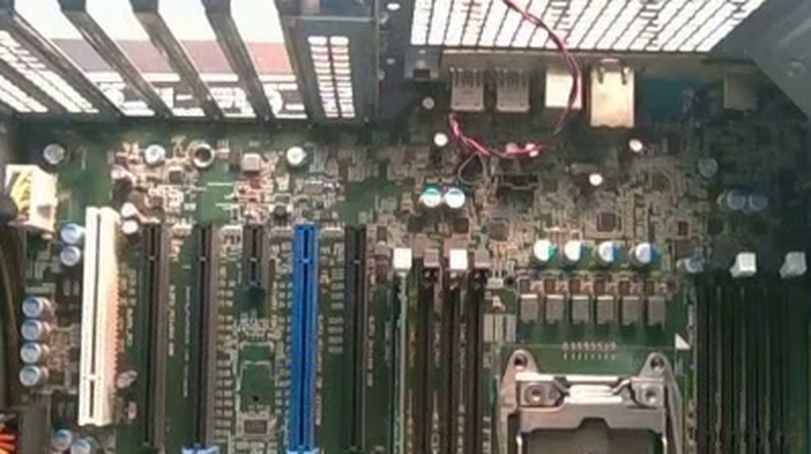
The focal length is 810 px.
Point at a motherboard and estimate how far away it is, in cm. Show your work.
Location: (382, 383)
Edges: (56, 423), (806, 414)
Span in pixels = sqrt((806 - 56)^2 + (423 - 414)^2) = 750 px
Physical span: about 30.8 cm
Depth = focal length * physical span / span in pixels = 810 * 30.8 / 750 = 33.3 cm
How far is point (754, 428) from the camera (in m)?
0.328
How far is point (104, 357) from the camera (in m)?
0.317
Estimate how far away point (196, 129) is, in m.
0.335
